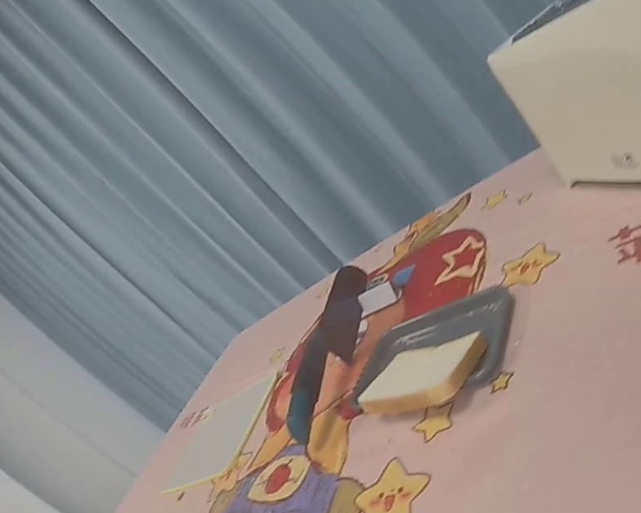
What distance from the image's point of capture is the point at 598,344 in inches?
9.05

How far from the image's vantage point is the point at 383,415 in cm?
34.4

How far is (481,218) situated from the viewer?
0.525 meters

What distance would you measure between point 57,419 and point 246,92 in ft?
10.805

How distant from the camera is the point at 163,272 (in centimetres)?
200.6

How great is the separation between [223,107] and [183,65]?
0.182m

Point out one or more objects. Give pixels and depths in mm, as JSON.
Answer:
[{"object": "bread", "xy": [420, 373], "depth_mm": 303}]

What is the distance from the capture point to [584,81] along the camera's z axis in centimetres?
29.6

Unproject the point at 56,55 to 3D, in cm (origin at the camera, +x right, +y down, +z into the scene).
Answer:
(-98.4, -79.1, 143.3)

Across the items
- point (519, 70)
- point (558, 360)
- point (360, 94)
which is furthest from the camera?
point (360, 94)

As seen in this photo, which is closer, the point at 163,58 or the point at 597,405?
the point at 597,405

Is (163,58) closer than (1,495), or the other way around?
(163,58)

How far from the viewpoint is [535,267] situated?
35.0 centimetres

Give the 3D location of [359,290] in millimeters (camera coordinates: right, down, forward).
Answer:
(50, 44, 552)

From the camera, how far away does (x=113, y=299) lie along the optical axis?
7.781 ft

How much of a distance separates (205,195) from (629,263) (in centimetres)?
146.9

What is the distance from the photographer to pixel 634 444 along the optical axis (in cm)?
16.1

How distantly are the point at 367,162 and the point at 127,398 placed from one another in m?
3.114
